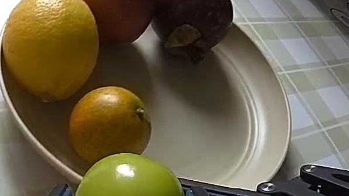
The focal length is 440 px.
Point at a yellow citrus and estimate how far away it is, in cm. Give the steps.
Pixel: (50, 45)
Edges: (8, 17), (93, 69)
Span in the image = √((93 − 8)² + (69 − 17)²) = 100 px
Actual span ≈ 5.6 cm
Depth = focal length × actual span ÷ span in the image = 440 × 5.6 ÷ 100 = 24.6 cm
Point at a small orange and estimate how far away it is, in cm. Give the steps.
Pixel: (108, 124)
Edges: (67, 132), (147, 115)
Span in the image = √((147 − 67)² + (132 − 115)²) = 82 px
Actual span ≈ 4.1 cm
Depth = focal length × actual span ÷ span in the image = 440 × 4.1 ÷ 82 = 22.0 cm
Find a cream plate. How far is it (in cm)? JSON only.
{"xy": [228, 118], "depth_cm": 29.0}
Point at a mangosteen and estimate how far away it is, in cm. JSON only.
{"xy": [194, 12], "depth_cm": 27.9}
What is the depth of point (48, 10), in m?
0.229
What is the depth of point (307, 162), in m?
0.292
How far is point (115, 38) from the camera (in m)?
0.275
